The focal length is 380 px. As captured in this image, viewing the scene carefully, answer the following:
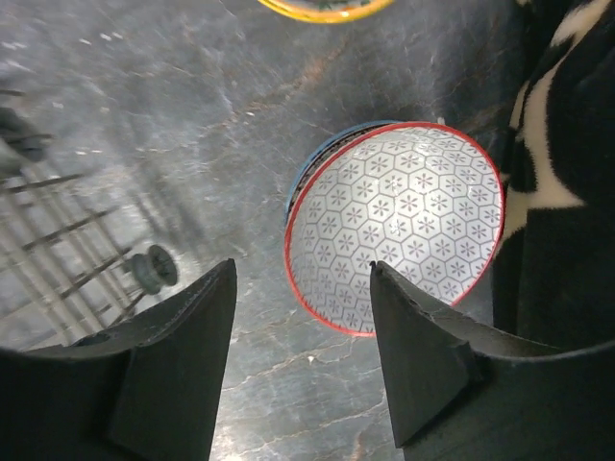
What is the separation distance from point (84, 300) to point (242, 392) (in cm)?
14.4

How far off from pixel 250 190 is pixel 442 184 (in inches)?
5.16

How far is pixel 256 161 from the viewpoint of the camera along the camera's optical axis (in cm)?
26.3

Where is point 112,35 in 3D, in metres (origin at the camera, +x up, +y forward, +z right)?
(0.126, 0.238, -0.125)

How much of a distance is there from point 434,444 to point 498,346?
2.9cm

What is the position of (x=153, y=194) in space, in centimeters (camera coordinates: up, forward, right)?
(2.6, 26.5, -10.9)

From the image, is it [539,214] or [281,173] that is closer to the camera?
[539,214]

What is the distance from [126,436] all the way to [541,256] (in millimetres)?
190

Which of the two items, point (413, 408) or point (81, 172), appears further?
point (81, 172)

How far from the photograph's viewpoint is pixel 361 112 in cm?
25.9

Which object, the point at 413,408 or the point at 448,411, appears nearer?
the point at 448,411

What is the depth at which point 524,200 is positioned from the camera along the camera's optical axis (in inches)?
8.12

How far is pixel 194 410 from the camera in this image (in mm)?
94

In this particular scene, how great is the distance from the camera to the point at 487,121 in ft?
0.87

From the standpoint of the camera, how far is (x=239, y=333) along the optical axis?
297 millimetres

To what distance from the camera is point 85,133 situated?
25.2 centimetres

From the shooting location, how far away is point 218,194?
0.27 metres
